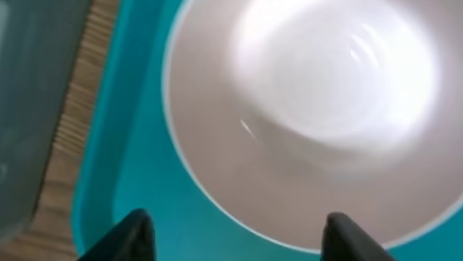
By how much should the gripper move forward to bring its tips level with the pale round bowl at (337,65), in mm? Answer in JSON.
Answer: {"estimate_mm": 116}
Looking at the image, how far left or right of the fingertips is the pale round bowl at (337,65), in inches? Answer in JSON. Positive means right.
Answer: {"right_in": 1.8}
